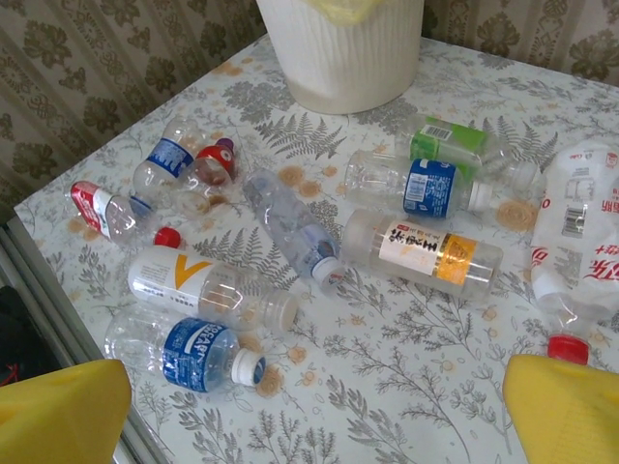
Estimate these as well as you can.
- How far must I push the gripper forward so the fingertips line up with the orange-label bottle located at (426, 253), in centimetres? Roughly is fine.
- 25 centimetres
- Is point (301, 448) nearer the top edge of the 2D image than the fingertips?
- no
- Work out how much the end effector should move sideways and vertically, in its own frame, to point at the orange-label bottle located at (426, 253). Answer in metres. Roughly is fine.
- right by 0.11 metres; down by 0.10 metres
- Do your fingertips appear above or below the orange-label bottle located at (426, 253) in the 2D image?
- below
